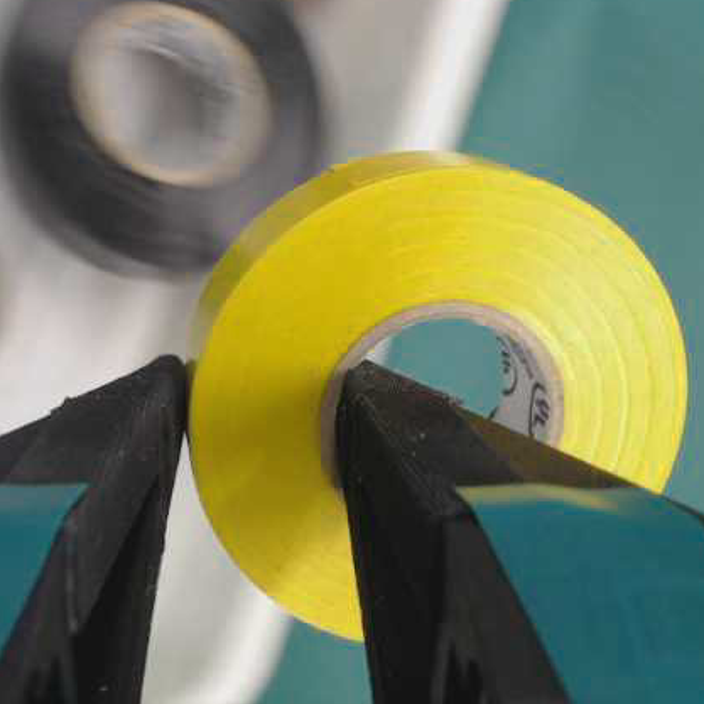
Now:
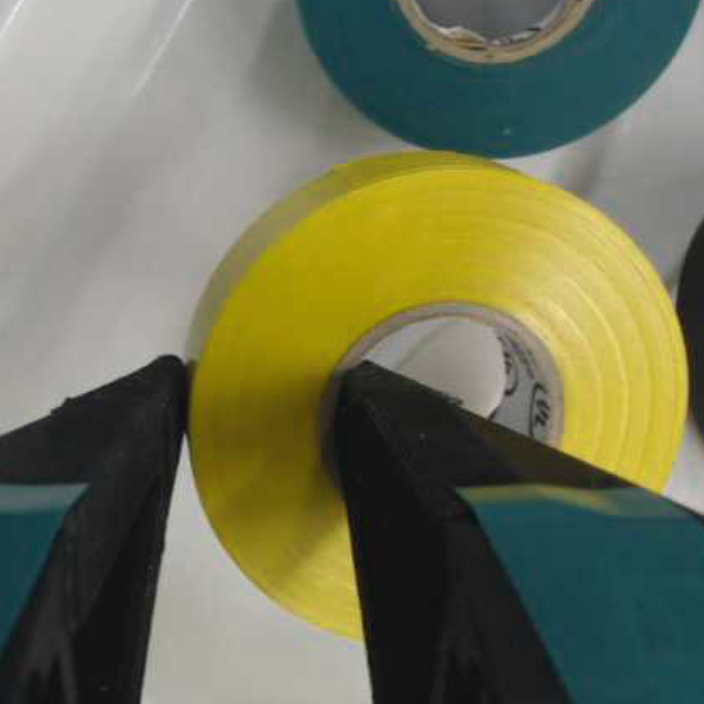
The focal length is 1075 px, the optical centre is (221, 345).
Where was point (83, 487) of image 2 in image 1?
on the gripper
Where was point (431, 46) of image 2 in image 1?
out of view
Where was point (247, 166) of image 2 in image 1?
out of view
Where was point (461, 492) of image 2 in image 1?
on the gripper
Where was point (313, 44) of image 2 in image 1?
out of view
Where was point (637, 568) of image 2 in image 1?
on the gripper
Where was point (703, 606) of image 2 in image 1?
on the gripper
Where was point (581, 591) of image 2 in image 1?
on the gripper
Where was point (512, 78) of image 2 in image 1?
out of view
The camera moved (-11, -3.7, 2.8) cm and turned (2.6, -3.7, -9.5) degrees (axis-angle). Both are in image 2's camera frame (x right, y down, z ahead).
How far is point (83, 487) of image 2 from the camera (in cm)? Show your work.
Match in image 1: it moves with the camera, so can't triangulate
Estimated depth ≈ 9.4 cm
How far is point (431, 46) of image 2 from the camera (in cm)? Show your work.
Match in image 1: out of view, so can't triangulate
Estimated depth ≈ 19.9 cm
